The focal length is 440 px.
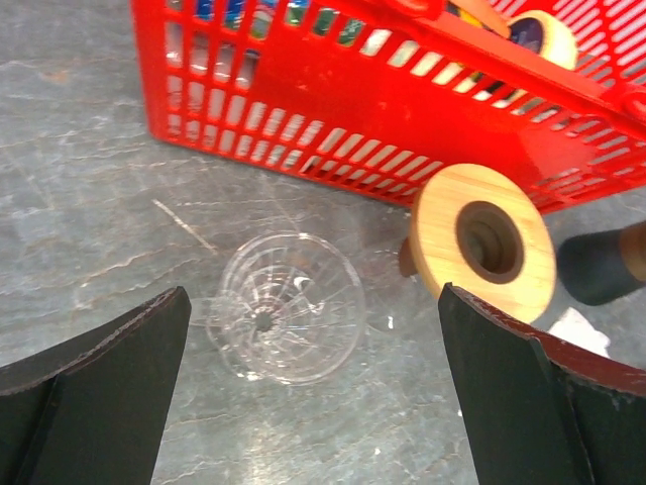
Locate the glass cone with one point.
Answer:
(289,308)

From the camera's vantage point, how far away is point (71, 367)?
81 millimetres

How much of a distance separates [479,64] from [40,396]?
0.784ft

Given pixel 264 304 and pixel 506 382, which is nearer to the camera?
pixel 506 382

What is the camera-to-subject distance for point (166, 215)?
1.196 ft

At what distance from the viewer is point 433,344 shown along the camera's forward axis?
16.91 inches

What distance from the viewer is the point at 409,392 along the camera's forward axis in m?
0.402

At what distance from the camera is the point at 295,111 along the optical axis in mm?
309

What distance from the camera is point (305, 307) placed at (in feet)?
1.195

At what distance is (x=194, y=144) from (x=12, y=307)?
18.3cm

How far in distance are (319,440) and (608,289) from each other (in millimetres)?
378

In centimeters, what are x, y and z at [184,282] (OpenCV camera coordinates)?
(-11.3, 3.2, 35.4)

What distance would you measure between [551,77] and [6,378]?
0.267 meters

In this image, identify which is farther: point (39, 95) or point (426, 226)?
point (39, 95)

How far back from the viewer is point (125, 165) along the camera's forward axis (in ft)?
1.197

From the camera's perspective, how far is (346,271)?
32.0 centimetres

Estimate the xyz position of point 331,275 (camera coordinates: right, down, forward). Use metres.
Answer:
(0.006, 0.025, 0.331)

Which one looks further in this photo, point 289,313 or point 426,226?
point 289,313
